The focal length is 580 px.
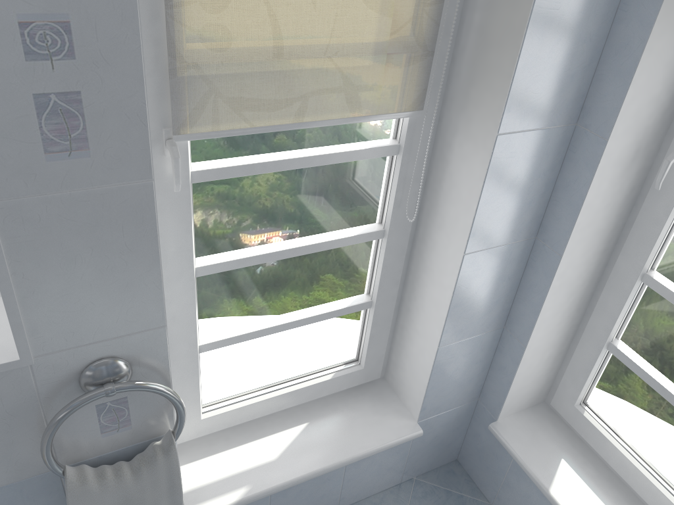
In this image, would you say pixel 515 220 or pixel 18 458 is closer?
pixel 18 458

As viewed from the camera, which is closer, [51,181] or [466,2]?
[51,181]

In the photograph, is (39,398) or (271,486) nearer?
(39,398)

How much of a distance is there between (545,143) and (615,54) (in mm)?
240

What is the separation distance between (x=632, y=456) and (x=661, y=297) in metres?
0.51

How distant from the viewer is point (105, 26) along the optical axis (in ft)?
2.71

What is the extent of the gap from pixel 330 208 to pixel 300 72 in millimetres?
387

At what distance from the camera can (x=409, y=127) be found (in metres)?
1.43

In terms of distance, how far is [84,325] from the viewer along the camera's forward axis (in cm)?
109

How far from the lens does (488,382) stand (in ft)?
6.31

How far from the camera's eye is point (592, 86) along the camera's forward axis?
4.48 ft

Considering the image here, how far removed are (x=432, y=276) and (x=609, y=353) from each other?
23.2 inches

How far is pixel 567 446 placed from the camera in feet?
6.12

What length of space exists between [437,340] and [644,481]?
720 mm

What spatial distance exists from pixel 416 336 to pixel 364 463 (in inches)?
17.9

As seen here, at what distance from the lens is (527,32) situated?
3.91 ft

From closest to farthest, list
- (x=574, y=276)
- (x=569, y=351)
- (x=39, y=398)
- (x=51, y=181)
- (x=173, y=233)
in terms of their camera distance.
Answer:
1. (x=51, y=181)
2. (x=39, y=398)
3. (x=173, y=233)
4. (x=574, y=276)
5. (x=569, y=351)

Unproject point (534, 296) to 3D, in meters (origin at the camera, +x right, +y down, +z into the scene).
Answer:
(0.56, 0.13, 1.66)

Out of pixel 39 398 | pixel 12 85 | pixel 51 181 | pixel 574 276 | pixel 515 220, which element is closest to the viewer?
pixel 12 85

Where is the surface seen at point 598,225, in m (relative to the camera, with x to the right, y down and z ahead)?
(0.69, -0.07, 1.54)

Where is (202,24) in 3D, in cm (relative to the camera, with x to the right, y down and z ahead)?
(-24, -41, 105)

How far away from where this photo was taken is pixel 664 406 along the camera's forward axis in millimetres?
1595

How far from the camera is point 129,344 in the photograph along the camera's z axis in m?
1.16
